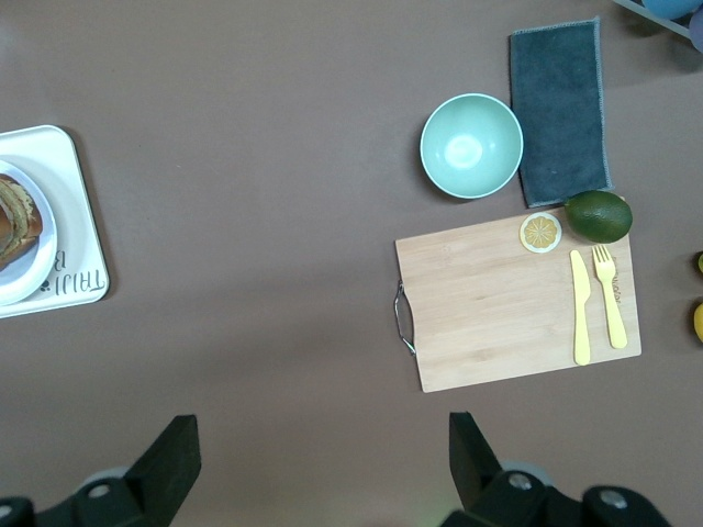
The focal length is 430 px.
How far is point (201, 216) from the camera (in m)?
0.626
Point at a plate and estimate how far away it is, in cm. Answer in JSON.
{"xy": [23, 277], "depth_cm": 64.6}
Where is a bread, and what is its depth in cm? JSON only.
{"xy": [20, 219], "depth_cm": 57.8}
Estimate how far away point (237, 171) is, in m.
0.615
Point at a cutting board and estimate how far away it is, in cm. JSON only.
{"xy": [491, 302], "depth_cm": 62.0}
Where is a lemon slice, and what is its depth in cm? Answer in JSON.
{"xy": [540, 230], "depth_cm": 60.2}
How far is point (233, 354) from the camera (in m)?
0.654
